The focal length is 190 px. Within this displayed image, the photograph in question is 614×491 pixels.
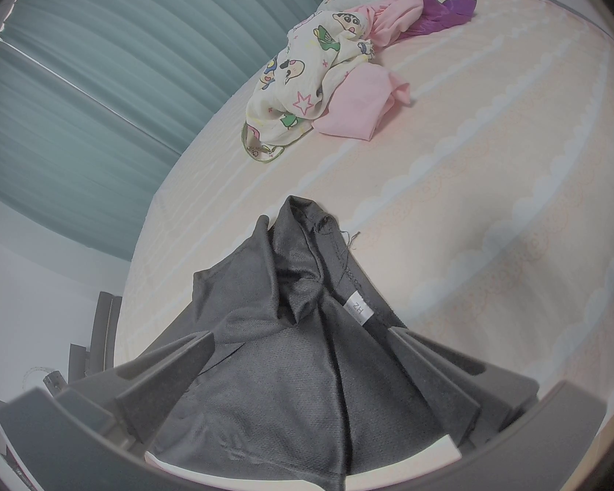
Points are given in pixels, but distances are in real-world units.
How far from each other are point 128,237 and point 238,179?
7.603 ft

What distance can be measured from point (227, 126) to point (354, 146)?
53.7 centimetres

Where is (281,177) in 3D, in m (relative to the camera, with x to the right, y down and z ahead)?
(-0.032, -0.085, 0.226)

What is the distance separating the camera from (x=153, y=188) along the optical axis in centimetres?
134.5

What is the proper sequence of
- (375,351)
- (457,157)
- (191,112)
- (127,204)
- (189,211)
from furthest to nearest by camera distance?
(127,204) > (191,112) > (189,211) > (457,157) > (375,351)

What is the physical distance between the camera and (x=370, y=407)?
79mm

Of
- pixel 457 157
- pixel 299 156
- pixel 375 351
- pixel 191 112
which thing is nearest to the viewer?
pixel 375 351

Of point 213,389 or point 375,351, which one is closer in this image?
point 375,351

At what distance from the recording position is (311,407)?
9.9 centimetres

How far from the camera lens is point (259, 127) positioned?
21.2 cm

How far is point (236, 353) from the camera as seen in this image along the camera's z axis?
150mm

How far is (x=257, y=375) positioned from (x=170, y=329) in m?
0.20

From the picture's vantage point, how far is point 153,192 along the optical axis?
137.2 cm

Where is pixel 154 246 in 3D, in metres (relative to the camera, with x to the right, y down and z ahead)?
(-0.487, 0.008, 0.502)

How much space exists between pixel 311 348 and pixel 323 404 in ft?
0.12

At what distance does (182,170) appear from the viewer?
705mm

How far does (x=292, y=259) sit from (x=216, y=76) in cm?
148.9

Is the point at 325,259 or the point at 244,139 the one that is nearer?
the point at 325,259

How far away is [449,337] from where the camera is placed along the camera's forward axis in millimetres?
87

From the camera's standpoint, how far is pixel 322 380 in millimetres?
103

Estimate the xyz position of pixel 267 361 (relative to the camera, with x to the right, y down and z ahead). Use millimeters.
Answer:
(-29, 88, 129)

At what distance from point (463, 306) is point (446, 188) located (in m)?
0.08

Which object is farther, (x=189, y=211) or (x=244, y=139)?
(x=189, y=211)
